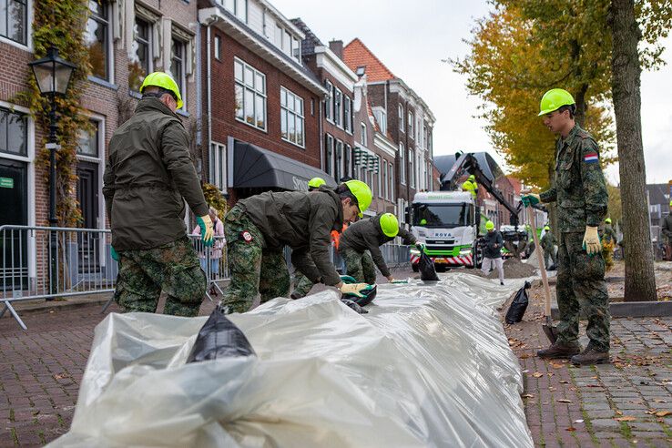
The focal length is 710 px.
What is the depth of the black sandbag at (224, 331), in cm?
217.8
